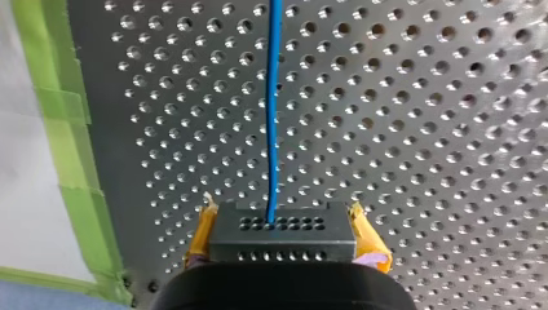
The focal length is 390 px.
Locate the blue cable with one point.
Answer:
(274, 97)

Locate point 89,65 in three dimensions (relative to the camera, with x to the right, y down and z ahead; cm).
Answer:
(-13.3, -7.2, 28.0)

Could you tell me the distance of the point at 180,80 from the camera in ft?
0.90

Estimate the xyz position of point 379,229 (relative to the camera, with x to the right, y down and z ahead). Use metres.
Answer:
(0.082, 0.050, 0.307)

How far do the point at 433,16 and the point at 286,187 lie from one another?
0.15 metres

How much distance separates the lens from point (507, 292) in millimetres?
315

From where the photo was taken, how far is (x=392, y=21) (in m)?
0.23

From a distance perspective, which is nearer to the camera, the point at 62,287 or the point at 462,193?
the point at 462,193

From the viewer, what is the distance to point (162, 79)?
27.5 centimetres

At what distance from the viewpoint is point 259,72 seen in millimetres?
260

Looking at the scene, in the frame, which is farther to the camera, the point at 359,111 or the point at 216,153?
the point at 216,153

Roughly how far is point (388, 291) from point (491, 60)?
0.20 m

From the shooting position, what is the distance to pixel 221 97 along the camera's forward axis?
0.899 ft

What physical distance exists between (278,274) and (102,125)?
0.27 metres

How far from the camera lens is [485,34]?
0.22 meters

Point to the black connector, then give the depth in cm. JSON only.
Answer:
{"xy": [282, 234], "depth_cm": 11.2}

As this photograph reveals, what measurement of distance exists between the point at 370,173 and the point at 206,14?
156 mm

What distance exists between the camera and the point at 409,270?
324 mm

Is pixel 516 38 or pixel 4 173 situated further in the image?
pixel 4 173
